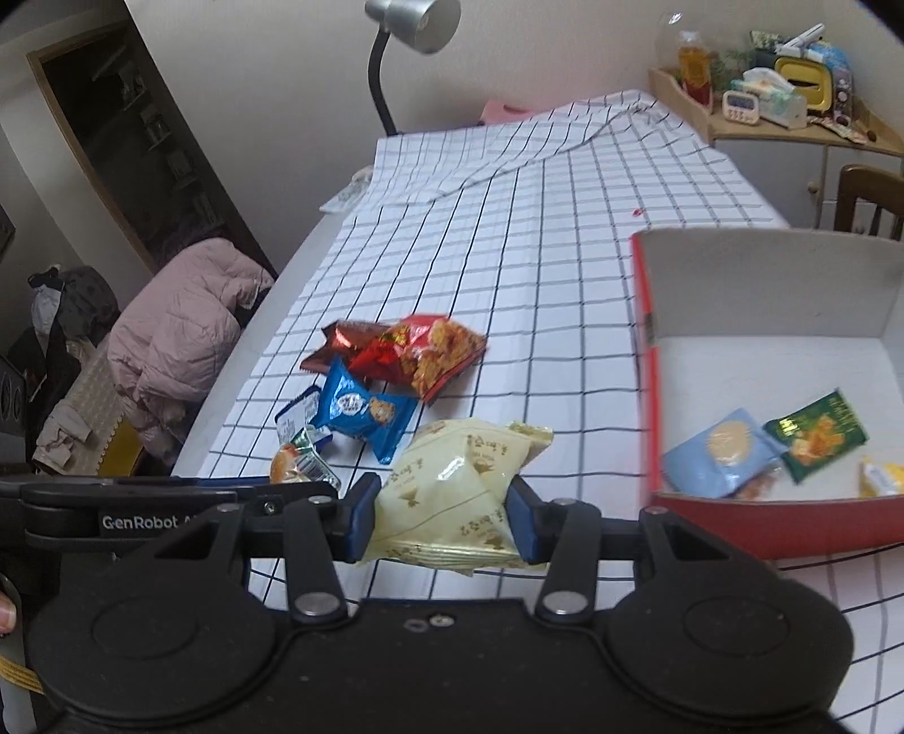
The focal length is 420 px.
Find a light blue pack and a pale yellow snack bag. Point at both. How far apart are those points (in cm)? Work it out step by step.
Light blue pack: at (718, 458), depth ≈ 23.8 cm
Pale yellow snack bag: at (457, 491), depth ≈ 12.5 cm
Difference across the image ≈ 18.2 cm
Depth difference = 23.8 - 12.5 = 11.3 cm
Distance = √(difference across the image² + depth difference²) = √(18.2² + 11.3²) = 21.4 cm
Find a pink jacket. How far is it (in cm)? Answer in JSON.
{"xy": [181, 322], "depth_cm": 92.9}
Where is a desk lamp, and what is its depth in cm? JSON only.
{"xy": [412, 34], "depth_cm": 55.6}
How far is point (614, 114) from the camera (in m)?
0.669
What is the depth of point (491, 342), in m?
0.414
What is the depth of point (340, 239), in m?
0.702
